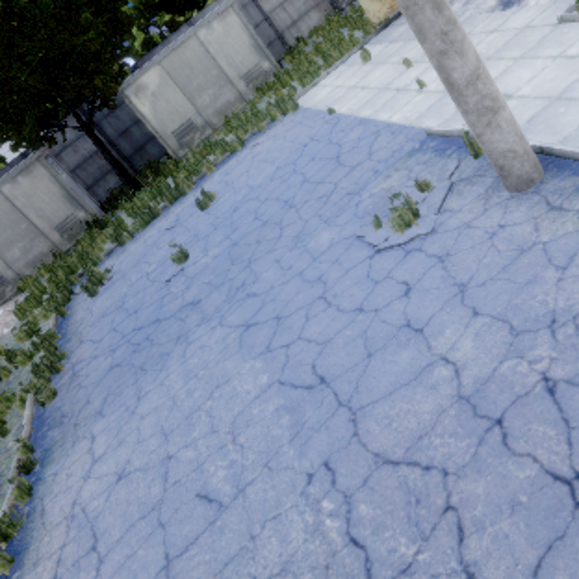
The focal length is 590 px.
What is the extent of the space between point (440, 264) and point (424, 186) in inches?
70.1

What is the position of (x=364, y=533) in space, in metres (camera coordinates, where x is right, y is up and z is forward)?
(0.62, -1.95, 5.04)

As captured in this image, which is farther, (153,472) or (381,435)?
(153,472)

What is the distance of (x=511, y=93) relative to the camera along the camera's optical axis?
29.9 ft

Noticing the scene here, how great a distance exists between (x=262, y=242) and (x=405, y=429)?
6.19m

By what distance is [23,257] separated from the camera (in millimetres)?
22345

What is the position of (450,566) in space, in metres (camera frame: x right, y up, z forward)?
(1.14, -1.92, 4.37)

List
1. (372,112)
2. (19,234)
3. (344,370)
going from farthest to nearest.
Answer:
(19,234)
(372,112)
(344,370)

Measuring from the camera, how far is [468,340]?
582 centimetres

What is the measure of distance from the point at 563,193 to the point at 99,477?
7000 mm

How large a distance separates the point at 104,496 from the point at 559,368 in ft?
19.4

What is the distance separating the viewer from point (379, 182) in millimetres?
9775

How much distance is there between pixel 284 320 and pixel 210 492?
2574mm

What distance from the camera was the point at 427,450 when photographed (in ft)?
17.1

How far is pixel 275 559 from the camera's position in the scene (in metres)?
5.46

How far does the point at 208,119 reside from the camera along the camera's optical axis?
22.4 m

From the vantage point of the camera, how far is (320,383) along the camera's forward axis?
6861mm

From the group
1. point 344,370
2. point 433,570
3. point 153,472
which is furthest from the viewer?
point 153,472

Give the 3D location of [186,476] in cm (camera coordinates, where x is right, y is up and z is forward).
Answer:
(-118, -212, 723)

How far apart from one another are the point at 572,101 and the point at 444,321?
3991mm

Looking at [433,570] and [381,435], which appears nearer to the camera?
[433,570]

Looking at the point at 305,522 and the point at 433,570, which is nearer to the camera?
the point at 433,570

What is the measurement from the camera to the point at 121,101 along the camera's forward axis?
81.3 feet
